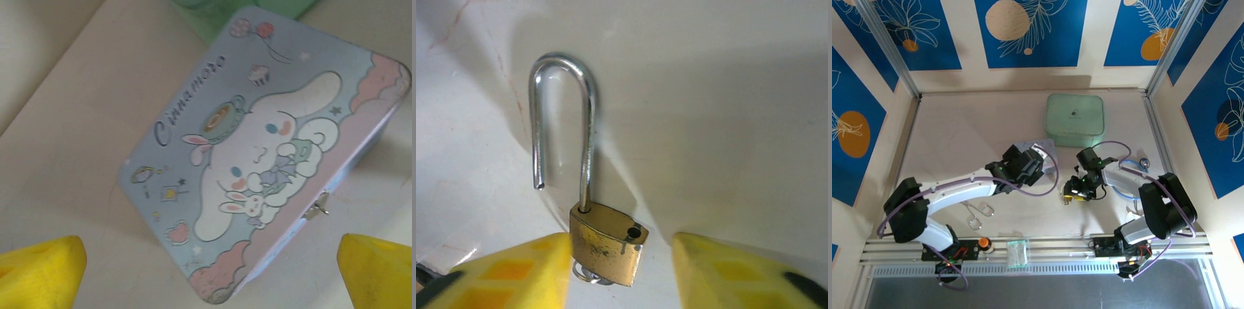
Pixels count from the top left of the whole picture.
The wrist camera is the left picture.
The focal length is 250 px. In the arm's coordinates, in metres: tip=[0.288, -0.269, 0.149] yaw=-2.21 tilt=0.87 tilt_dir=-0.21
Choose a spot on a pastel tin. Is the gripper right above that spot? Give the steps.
Pastel tin: at (257, 161)
Going straight down, the gripper lands at: (257, 243)
Offset right in the picture ≈ 0.004 m
Offset up in the picture ≈ 0.049 m
Picture right, in the arm's axes = (cos(yaw), sin(yaw)) = (cos(-2.21), sin(-2.21)) = (-0.597, -0.803)
Picture up, in the arm's axes = (-sin(yaw), cos(yaw)) = (0.803, -0.597)
Move = offset right · picture right + offset up · picture up = 0.004 · (-0.597, -0.803) + 0.049 · (0.803, -0.597) = (0.037, -0.032) m
New position = tip + move = (0.288, -0.269) + (0.037, -0.032) = (0.325, -0.301) m
Length of the move = √(0.037² + (-0.032)²) = 0.049 m
Lined up (within 0.02 m)? 0.049 ≥ 0.02, so no
